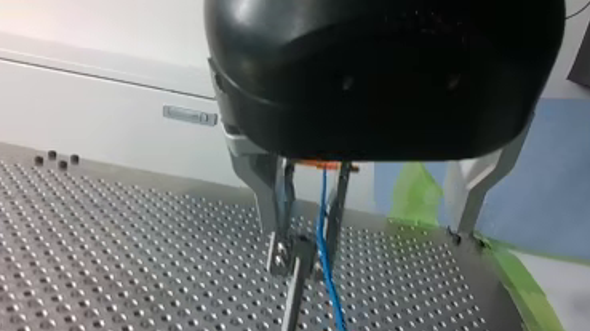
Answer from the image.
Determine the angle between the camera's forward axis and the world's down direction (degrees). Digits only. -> 74
